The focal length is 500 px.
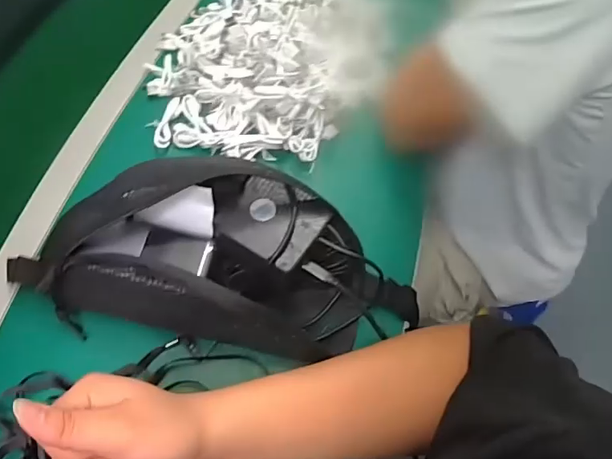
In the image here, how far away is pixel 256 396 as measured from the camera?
0.289 metres

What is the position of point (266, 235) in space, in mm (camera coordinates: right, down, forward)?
(-31, 5, 389)

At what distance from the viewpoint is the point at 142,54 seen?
1.848 ft

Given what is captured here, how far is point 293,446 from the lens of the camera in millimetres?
291

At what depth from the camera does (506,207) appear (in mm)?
593

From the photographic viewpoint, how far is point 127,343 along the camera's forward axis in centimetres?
38.5

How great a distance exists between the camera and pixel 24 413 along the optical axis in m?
0.214

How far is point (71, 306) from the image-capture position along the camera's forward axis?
380 mm

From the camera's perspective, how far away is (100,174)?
468 millimetres

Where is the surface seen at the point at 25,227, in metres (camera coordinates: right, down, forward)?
(-0.272, -0.007, 0.426)

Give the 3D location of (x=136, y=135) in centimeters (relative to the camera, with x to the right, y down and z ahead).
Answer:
(-17.8, -10.3, 49.9)

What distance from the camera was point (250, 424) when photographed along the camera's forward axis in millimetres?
278
